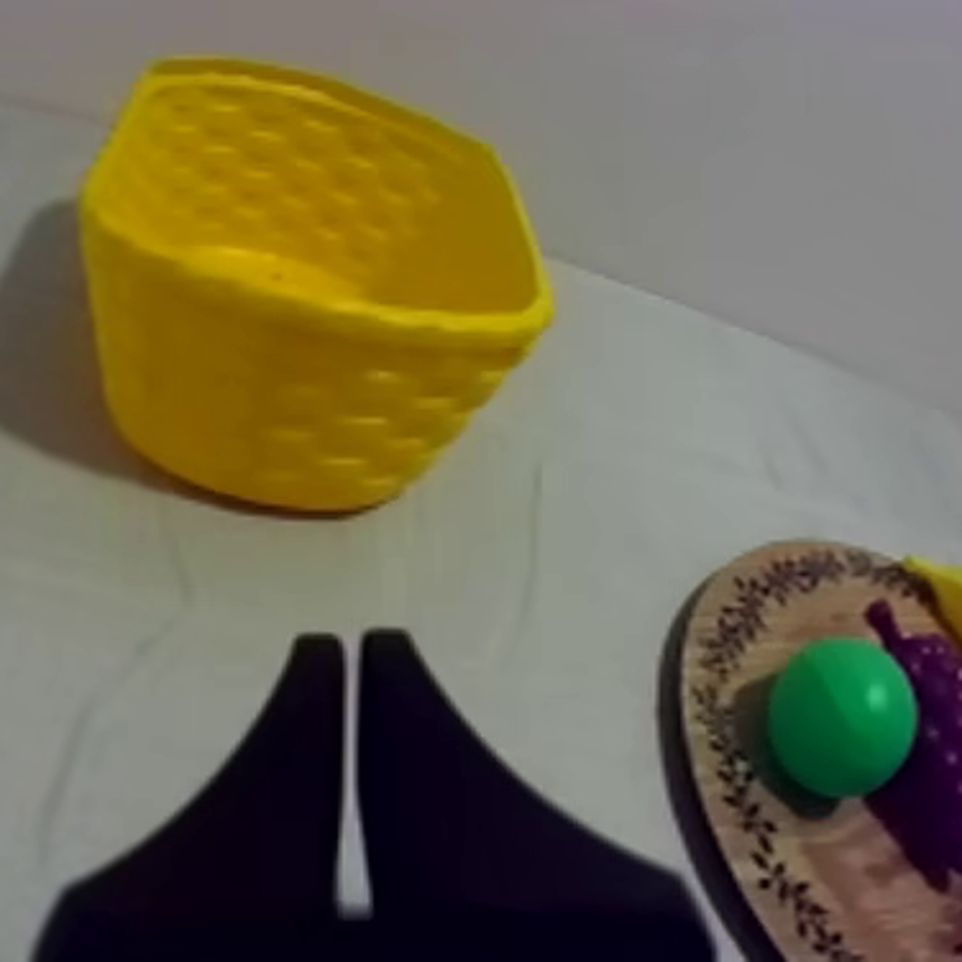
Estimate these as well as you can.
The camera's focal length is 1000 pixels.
Pulling the yellow basket seen at 275,364 toward the side edge of the photo it's closest to: right or left? -> left
If the photo were rotated a quarter turn counterclockwise, would the yellow basket seen at 275,364 end up nearer the bottom or top? -> bottom
